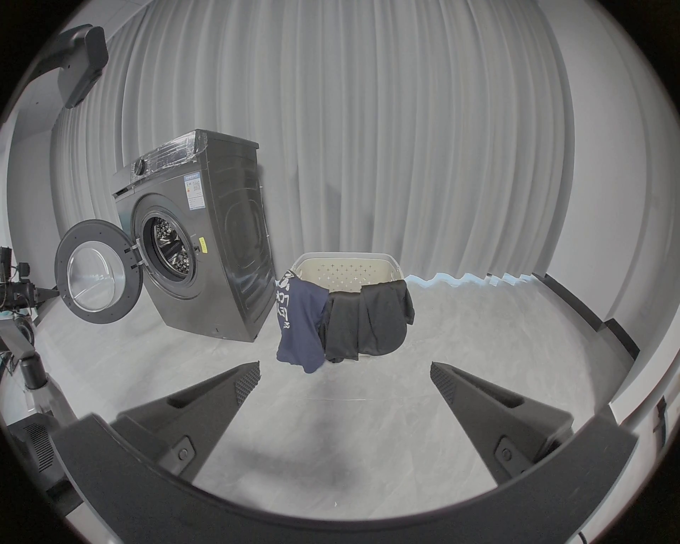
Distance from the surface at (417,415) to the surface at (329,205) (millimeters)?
1065 mm
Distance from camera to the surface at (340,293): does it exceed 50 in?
no
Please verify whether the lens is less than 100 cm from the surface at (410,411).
yes
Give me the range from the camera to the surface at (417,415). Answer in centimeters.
48.6 cm
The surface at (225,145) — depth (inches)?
19.4 in
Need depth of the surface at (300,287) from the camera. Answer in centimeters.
54.0 cm
